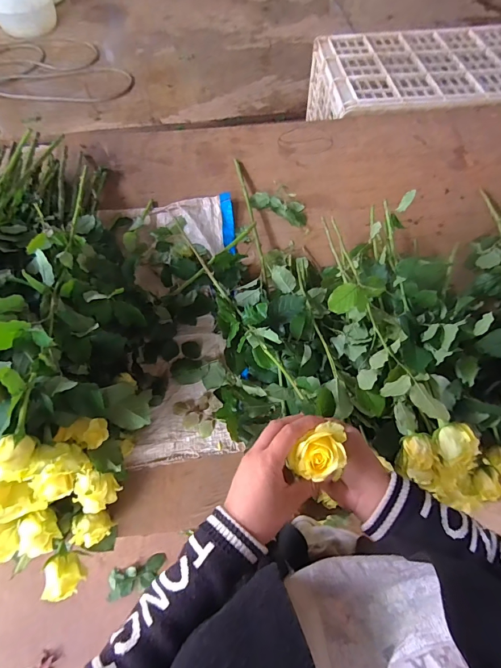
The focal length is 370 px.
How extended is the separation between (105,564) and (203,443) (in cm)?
88.3

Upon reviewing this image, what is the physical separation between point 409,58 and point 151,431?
1496mm

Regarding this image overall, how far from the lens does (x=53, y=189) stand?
2.409ft

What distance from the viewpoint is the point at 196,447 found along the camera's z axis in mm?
602

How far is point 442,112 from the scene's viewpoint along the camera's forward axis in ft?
3.375

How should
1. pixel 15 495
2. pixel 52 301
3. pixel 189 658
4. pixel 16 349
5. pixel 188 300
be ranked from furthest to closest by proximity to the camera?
1. pixel 188 300
2. pixel 52 301
3. pixel 16 349
4. pixel 15 495
5. pixel 189 658

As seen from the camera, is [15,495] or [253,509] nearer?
[253,509]

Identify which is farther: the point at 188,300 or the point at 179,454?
the point at 188,300

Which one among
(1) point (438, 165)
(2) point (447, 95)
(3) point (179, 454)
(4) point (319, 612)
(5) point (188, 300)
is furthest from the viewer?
(2) point (447, 95)

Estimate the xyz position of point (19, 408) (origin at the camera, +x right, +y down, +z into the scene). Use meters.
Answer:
(-0.253, 0.082, 0.407)

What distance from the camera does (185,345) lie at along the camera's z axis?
0.683 metres

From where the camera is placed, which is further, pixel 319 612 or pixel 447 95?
pixel 447 95

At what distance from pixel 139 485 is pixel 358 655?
41.2cm

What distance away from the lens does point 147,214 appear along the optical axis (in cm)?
82.4

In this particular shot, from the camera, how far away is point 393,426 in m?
0.517

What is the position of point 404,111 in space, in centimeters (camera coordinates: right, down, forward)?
(43.4, -62.6, 104.3)

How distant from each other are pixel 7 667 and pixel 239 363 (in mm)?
1250

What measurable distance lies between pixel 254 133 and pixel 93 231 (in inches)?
20.85

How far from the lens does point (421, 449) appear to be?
1.519 ft

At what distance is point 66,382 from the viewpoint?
17.17 inches

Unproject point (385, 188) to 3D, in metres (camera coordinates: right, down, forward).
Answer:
(0.314, -0.337, 0.858)

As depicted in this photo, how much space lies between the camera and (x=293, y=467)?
1.109 ft

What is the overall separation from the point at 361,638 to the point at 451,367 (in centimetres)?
39.3
